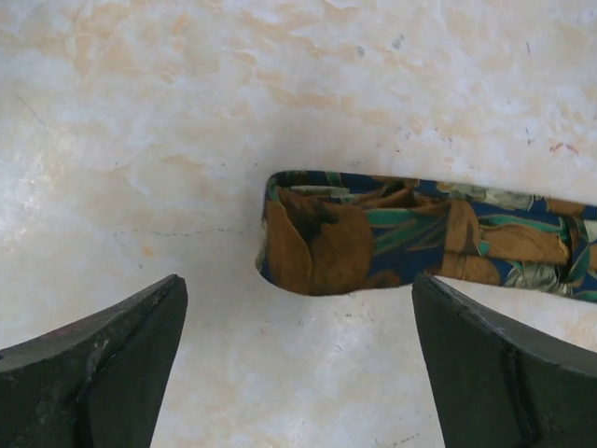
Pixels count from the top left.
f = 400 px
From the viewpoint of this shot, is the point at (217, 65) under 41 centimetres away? Yes.
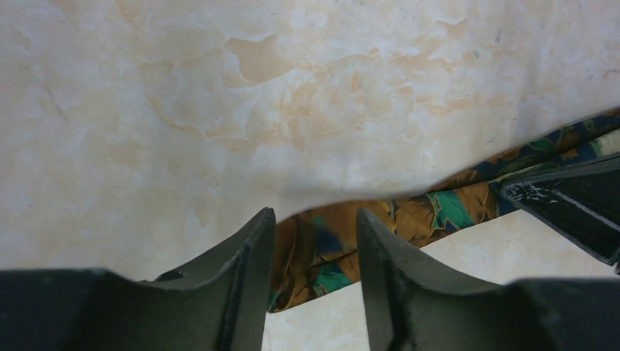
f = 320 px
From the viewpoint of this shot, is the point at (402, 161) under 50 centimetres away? Yes.
